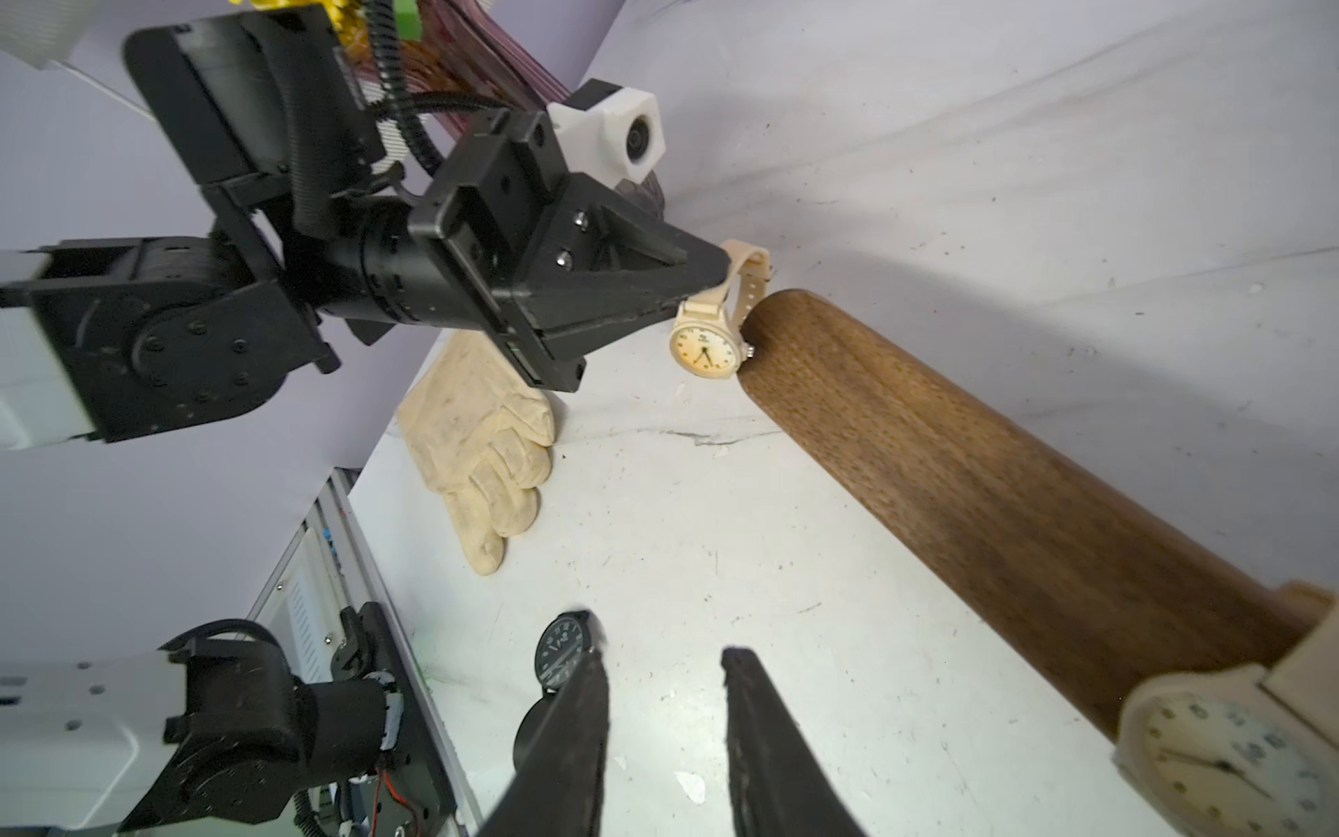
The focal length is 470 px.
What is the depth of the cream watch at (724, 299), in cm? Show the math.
True size ≈ 5.5 cm
Opposite edges: (701, 376), (742, 241)
Apparent size = √((742 − 701)² + (376 − 241)²) = 141 px
Depth = focal length × true size ÷ apparent size = 470 × 5.5 ÷ 141 = 18.3 cm
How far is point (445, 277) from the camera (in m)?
0.178
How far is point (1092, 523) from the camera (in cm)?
12.4
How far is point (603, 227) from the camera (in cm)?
20.3
